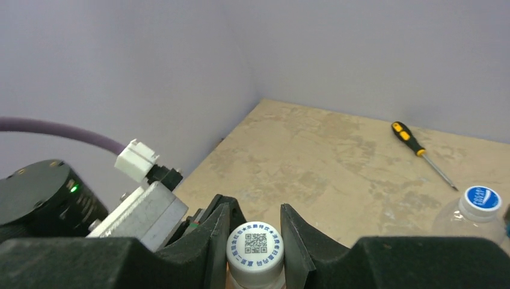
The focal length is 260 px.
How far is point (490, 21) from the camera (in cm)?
39.7
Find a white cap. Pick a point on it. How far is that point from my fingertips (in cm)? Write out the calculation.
Where the fingertips would meet: at (255, 212), depth ≈ 14.6 cm
White cap: at (480, 200), depth ≈ 25.8 cm
Forward = object depth − fingertip depth = 25.8 − 14.6 = 11.2 cm
Right of the fingertips ≈ 22.4 cm
Down from the fingertips ≈ 1.7 cm
Straight-line distance = √(forward² + right² + down²) = √(11.2² + 22.4² + 1.7²) = 25.1 cm
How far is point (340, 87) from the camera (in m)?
0.682
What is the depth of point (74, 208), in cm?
17.1
